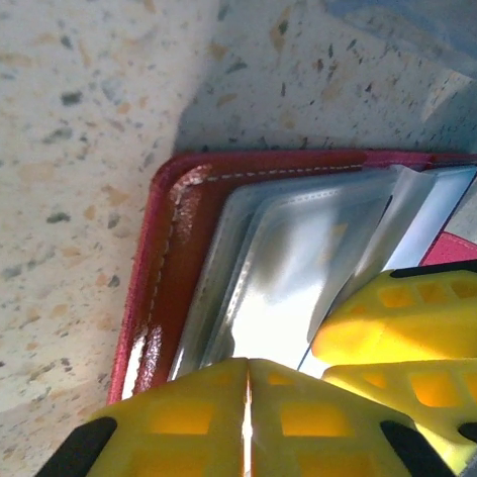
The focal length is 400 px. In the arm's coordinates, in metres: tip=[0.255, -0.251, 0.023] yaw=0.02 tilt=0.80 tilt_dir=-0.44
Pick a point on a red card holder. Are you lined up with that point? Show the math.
Red card holder: pixel (191, 189)
Spot straight below the gripper: (210, 340)
Error right in the picture ≈ -0.002 m
Error up in the picture ≈ 0.053 m
Picture right, in the arm's axes = (cos(yaw), sin(yaw)) = (cos(0.02), sin(0.02)) = (1.000, 0.020)
Picture up, in the arm's axes = (-sin(yaw), cos(yaw)) = (-0.020, 1.000)
Move = error right * picture right + error up * picture up = -0.002 * (1.000, 0.020) + 0.053 * (-0.020, 1.000) = (-0.003, 0.053) m
New position = tip + move = (0.255, -0.251) + (-0.003, 0.053) = (0.252, -0.198) m
Length of the move = sqrt((-0.003)^2 + 0.053^2) = 0.053 m
Lined up (within 0.02 m)? 0.053 >= 0.02, so no
